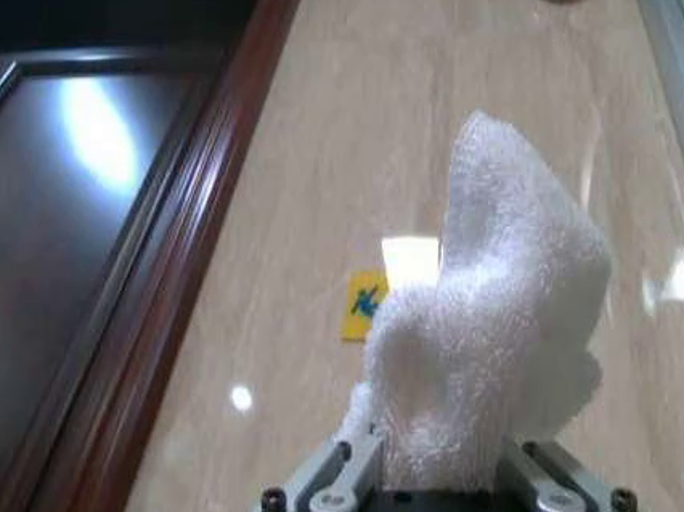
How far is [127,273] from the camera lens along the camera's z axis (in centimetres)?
71.7

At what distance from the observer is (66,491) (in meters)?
0.446

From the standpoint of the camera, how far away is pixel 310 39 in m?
0.770

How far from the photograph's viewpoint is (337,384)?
1.518 ft

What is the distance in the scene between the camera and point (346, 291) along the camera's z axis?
0.518m

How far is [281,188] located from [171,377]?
20.2 centimetres

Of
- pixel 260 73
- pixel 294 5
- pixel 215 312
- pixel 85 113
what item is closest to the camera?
pixel 215 312

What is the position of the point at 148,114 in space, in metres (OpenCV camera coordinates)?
(-0.332, -0.183, 0.946)

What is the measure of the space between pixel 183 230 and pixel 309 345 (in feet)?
0.600

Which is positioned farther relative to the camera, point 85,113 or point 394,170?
point 85,113

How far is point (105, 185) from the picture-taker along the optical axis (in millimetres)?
850

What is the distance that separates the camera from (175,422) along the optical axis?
1.568 ft

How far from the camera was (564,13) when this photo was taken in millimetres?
687

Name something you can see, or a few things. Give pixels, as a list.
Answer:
- towel (487, 333)

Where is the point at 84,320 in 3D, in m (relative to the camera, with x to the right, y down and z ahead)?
(-0.326, 0.062, 0.703)

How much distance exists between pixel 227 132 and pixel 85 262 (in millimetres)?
263

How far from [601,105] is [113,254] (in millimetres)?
651
